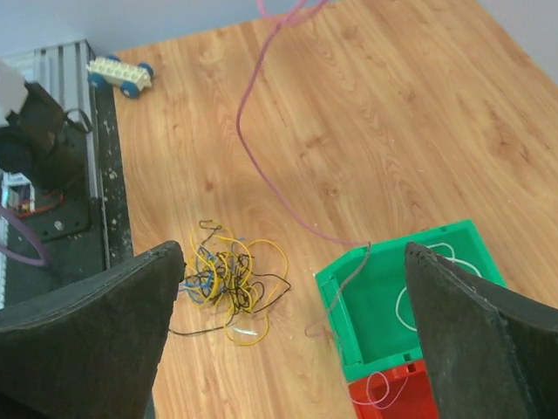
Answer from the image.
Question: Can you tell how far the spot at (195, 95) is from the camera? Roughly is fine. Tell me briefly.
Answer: Its depth is about 25in.

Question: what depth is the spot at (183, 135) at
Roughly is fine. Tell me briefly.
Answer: 23in from the camera.

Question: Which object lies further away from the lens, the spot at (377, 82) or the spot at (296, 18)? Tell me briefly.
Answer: The spot at (296, 18) lies farther out.

